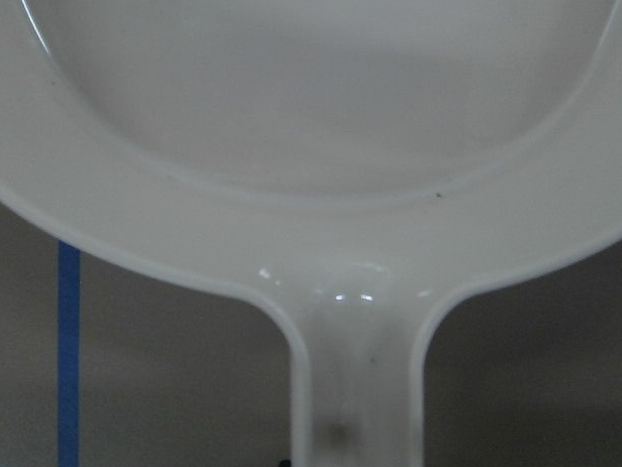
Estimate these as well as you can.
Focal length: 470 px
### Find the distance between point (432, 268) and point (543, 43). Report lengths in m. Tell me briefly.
My estimate is 0.094 m.

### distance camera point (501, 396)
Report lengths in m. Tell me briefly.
Depth: 0.214 m.

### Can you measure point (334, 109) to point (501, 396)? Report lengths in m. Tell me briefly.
My estimate is 0.150 m.

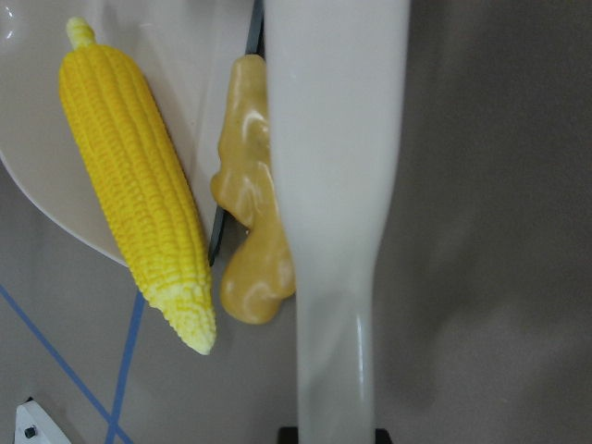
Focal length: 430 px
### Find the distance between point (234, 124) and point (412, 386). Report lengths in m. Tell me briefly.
My estimate is 0.148 m.

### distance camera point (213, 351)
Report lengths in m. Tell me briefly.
Depth: 0.278 m.

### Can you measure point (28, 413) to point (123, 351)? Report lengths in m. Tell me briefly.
My estimate is 0.195 m.

